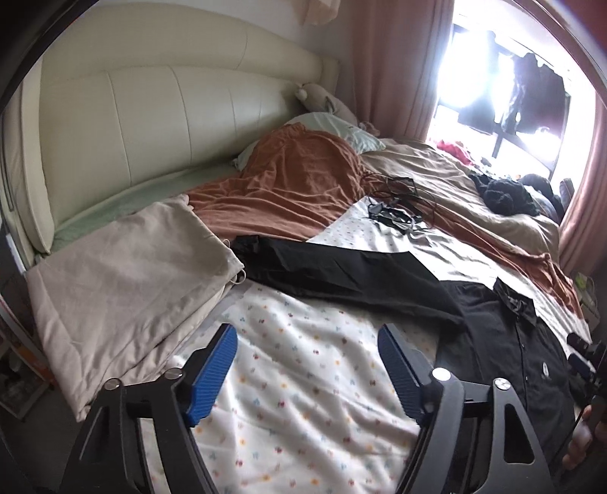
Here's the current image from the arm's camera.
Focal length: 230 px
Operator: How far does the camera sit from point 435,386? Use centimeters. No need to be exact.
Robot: 6 cm or so.
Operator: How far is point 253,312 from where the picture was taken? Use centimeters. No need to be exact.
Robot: Roughly 31 cm from the viewpoint.
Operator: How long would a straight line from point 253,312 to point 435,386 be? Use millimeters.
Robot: It comes to 273 mm.
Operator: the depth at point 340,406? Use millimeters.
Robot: Looks like 221 mm.
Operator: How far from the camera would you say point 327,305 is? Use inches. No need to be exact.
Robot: Close to 14 in.
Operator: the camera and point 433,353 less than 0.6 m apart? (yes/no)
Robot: yes
